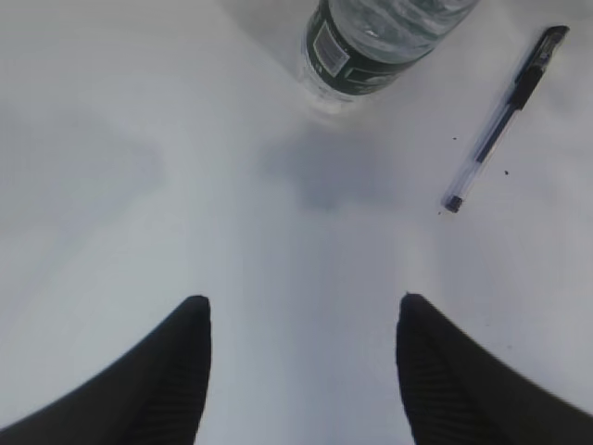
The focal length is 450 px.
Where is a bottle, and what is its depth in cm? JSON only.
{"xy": [361, 42], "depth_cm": 20.1}
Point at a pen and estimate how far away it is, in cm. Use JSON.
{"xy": [530, 76], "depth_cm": 30.9}
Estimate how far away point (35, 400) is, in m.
0.258
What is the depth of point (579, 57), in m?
0.323
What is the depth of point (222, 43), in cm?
28.2
